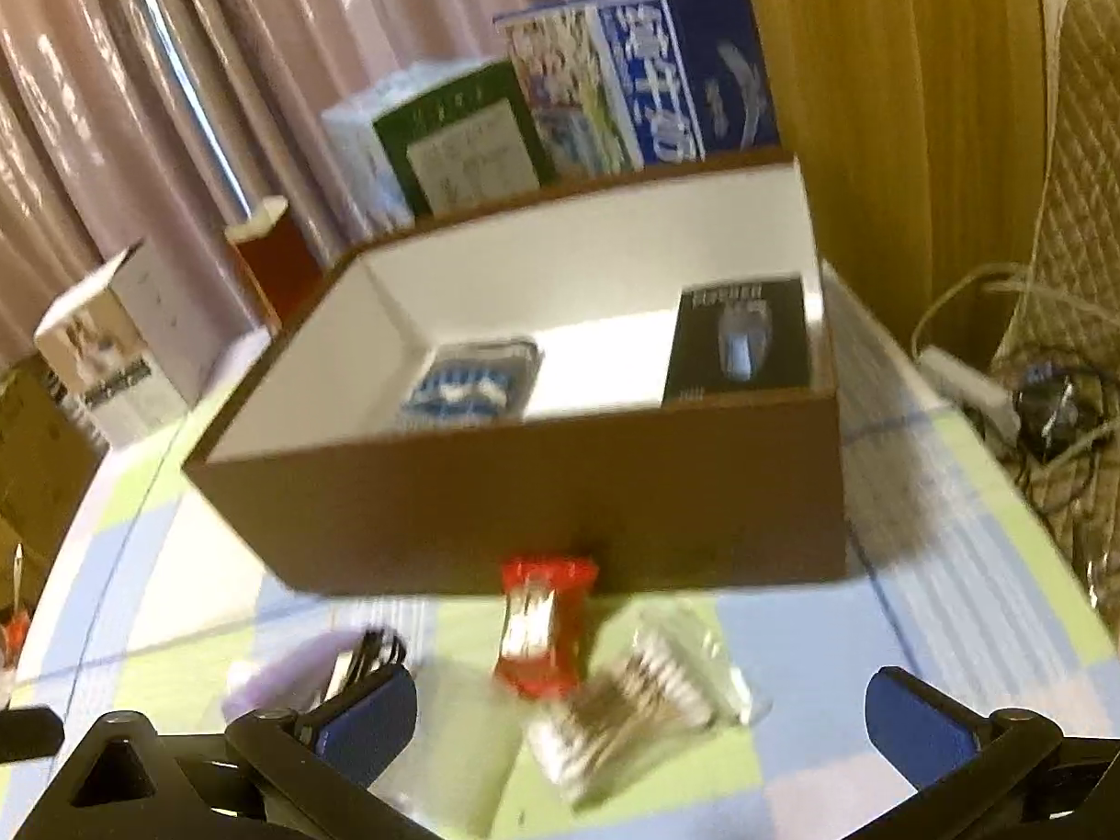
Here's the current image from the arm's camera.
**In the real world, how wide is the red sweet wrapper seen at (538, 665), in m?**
0.036

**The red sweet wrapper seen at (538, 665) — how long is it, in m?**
0.066

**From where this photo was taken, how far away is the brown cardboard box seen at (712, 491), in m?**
0.272

